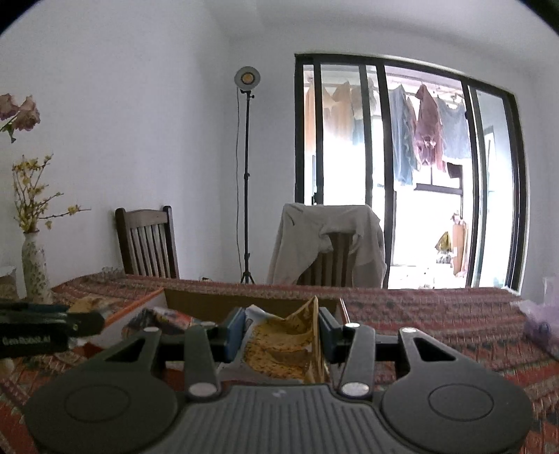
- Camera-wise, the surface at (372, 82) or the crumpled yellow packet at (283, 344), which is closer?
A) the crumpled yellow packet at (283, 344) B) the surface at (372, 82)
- A
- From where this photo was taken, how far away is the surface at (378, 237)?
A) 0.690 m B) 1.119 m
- B
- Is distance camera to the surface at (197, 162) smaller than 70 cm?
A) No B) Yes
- A
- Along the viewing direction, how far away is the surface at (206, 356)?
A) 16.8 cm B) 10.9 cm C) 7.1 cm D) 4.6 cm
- C
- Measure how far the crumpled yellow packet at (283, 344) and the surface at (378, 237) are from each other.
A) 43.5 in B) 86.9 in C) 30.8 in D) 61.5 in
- A
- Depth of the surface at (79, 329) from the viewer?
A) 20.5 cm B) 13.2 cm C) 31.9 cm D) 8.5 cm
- B
